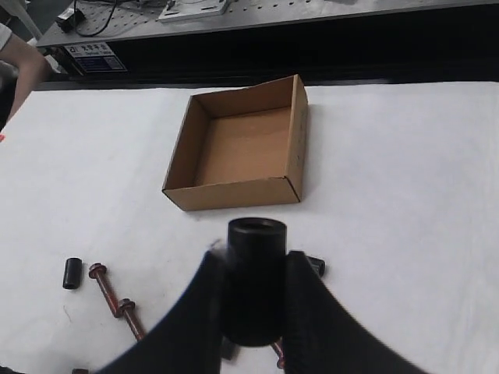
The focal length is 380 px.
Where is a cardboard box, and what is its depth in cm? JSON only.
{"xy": [234, 193], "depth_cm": 40.2}
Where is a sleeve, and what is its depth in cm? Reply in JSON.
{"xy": [256, 292], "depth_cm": 10.5}
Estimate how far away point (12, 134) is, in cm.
70.1
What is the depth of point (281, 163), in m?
0.442
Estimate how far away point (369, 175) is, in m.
0.391
